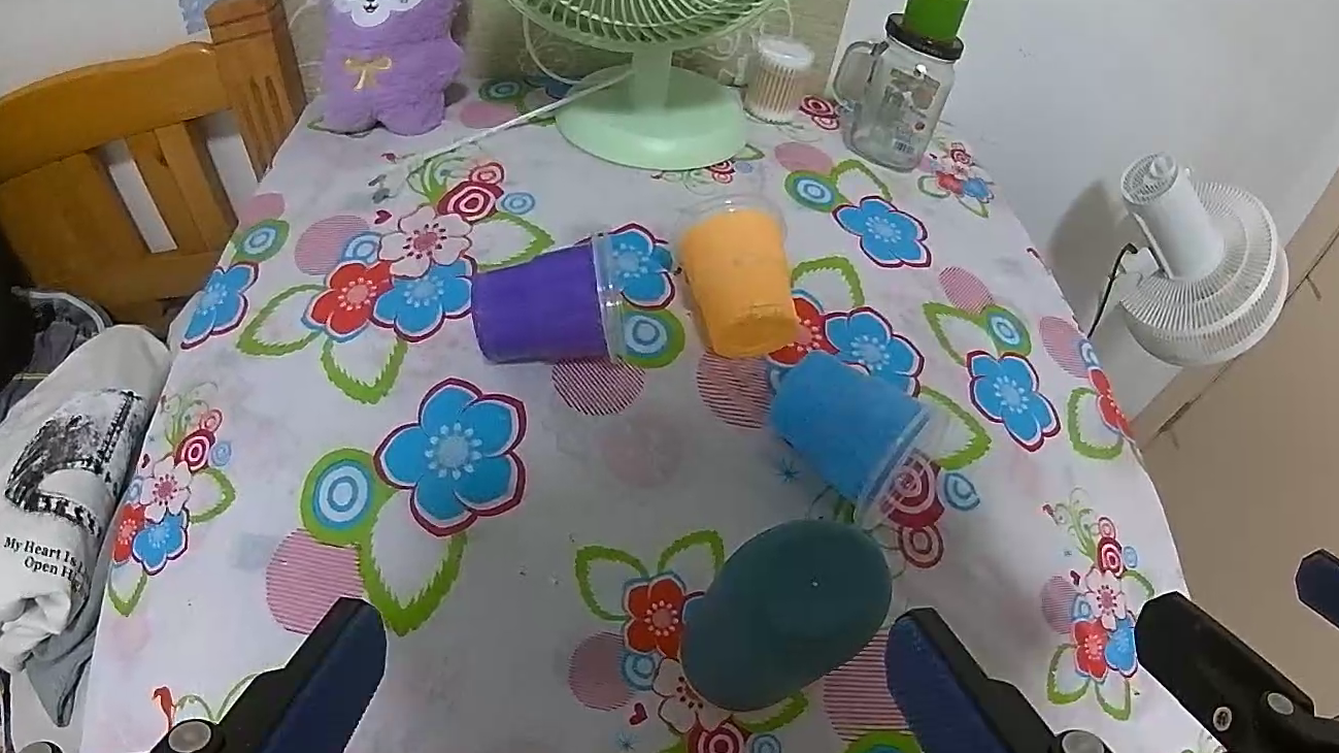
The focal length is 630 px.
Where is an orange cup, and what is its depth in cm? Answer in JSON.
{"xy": [739, 285], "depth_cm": 35.6}
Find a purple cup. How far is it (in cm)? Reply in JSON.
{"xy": [548, 310], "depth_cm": 33.1}
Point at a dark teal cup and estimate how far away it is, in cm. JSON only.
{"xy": [785, 615], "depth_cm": 19.6}
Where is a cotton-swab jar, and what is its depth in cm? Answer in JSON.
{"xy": [780, 78], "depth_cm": 51.9}
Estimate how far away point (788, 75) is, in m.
0.515
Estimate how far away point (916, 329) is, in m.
0.420
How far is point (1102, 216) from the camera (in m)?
0.743
